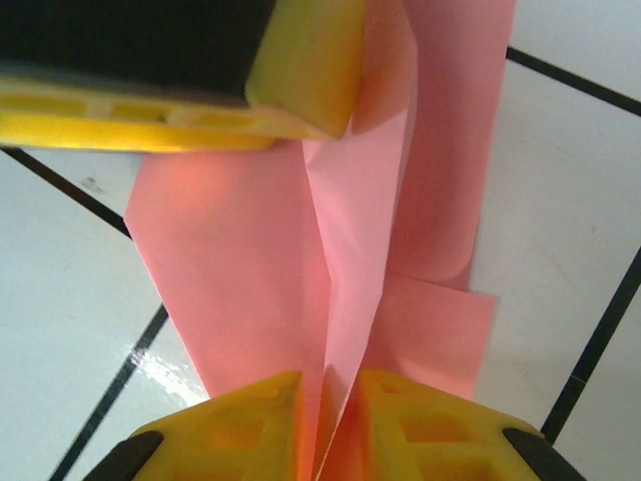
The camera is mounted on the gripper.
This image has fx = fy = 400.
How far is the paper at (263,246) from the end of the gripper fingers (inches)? 1.7 in.
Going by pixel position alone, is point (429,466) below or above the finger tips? Below.
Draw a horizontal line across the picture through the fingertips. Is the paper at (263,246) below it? No.
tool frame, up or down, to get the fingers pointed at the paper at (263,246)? Up.
